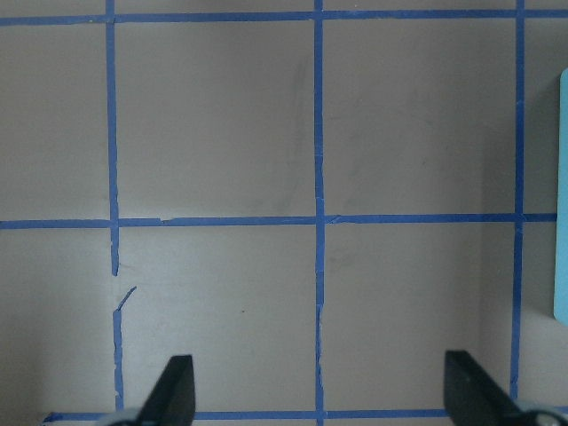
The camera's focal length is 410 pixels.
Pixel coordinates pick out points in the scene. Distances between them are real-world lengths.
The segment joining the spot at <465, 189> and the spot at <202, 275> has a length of 0.331 m.
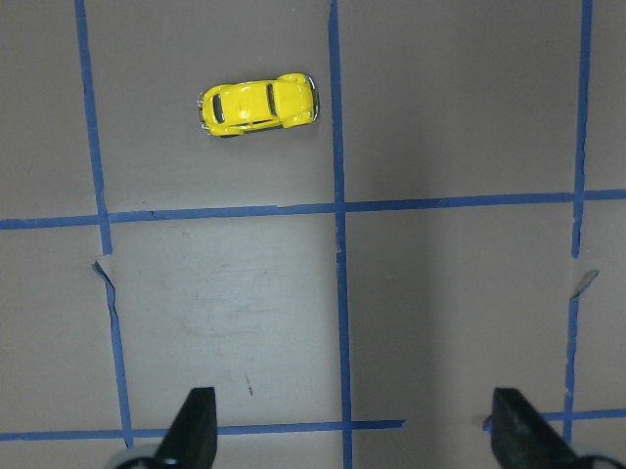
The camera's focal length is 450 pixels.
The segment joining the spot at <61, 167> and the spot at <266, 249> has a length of 0.222 m.
